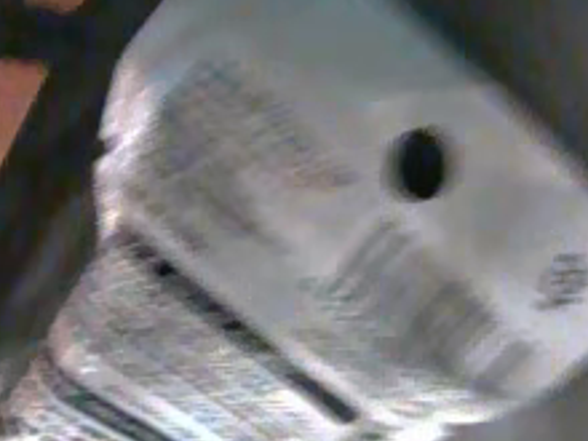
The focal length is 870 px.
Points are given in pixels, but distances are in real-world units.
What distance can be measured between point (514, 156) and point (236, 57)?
0.039 m

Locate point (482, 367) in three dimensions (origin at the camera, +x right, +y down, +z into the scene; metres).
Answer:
(0.026, 0.021, 0.124)

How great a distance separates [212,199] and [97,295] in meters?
0.020

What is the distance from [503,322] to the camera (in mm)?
123

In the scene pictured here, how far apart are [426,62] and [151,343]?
51 mm

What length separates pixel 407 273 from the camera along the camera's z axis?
11.8 cm

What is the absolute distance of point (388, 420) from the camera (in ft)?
0.401

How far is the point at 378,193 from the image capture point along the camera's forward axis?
115mm

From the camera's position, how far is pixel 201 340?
0.370 ft

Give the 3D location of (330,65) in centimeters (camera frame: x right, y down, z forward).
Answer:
(0.4, -2.0, 11.4)

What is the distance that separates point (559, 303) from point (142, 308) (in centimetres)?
5.8

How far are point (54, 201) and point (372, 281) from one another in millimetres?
64

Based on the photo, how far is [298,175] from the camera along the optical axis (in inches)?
4.45

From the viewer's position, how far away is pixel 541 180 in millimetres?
121

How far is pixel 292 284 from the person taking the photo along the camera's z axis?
114 millimetres

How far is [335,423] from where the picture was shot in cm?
12.0

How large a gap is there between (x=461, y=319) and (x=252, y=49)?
0.151 feet

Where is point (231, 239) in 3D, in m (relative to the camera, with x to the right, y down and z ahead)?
(-0.008, 0.003, 0.112)
